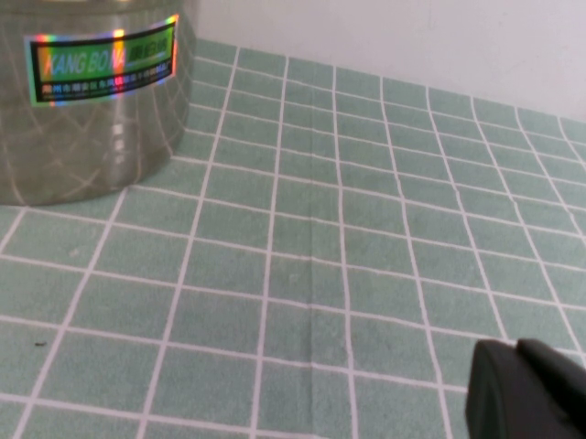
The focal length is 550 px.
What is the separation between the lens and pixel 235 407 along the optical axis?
258mm

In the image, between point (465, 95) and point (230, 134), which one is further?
point (465, 95)

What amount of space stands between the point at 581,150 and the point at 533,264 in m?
0.219

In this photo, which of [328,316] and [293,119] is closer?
[328,316]

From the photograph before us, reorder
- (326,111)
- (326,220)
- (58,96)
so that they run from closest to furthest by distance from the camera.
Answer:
1. (58,96)
2. (326,220)
3. (326,111)

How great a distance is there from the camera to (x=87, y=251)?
1.008 feet

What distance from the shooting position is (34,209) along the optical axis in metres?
0.321

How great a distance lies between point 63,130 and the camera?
29.4 cm

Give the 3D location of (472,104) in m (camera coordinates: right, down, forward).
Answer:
(0.184, -0.129, 0.568)

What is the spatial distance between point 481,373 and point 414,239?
279 mm

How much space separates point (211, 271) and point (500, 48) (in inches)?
15.82

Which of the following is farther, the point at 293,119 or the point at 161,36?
the point at 293,119

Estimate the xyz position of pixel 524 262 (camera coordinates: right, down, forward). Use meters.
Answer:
(0.163, 0.022, 0.393)

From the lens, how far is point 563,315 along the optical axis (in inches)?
14.24

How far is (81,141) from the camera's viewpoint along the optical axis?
30.5cm

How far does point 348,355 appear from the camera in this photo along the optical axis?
295mm

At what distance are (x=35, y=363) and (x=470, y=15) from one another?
48.0cm

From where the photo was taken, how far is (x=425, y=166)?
458 millimetres

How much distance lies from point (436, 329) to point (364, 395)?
0.070m

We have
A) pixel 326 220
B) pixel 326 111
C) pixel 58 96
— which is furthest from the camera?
pixel 326 111

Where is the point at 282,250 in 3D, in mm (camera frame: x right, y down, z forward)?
(-5, 12, 344)

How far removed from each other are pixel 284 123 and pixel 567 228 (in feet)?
0.785

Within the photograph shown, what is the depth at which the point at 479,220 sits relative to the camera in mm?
419
